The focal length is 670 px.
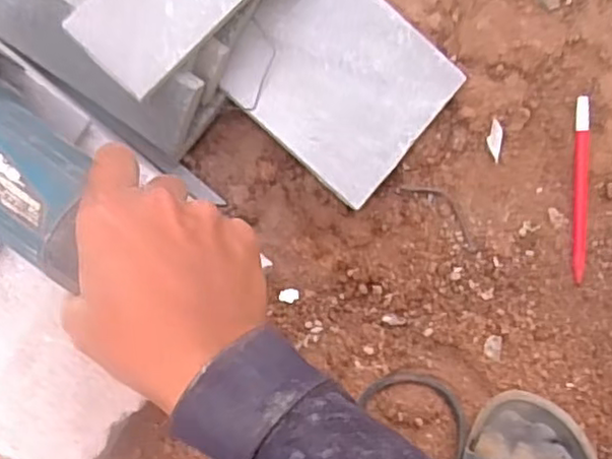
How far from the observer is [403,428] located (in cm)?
47.5

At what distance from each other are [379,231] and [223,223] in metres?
0.191

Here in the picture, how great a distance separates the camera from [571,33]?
0.500m

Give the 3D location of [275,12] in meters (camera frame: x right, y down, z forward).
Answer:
(-0.016, -0.138, 0.474)

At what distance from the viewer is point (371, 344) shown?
49.0cm

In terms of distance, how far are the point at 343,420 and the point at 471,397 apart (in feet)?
0.809

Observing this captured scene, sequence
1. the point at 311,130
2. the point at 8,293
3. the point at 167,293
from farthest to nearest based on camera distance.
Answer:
the point at 311,130, the point at 8,293, the point at 167,293

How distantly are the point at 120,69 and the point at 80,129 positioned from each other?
4.2cm

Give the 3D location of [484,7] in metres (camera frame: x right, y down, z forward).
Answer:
(0.133, -0.157, 0.501)

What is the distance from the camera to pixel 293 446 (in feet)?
0.852

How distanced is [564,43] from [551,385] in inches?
10.03

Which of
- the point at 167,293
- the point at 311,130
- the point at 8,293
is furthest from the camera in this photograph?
the point at 311,130

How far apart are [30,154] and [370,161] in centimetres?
21.4

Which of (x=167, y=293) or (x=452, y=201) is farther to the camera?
(x=452, y=201)

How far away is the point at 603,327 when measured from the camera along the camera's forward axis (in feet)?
1.563

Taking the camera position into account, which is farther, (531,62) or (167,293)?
(531,62)

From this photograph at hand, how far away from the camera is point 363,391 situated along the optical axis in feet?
1.565

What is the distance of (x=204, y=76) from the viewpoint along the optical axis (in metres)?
0.455

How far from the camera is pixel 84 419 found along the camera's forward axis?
430 millimetres

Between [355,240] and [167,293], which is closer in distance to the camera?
[167,293]

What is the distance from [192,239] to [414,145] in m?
0.228

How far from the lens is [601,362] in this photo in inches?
18.68

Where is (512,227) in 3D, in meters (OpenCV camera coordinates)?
(0.155, 0.001, 0.486)
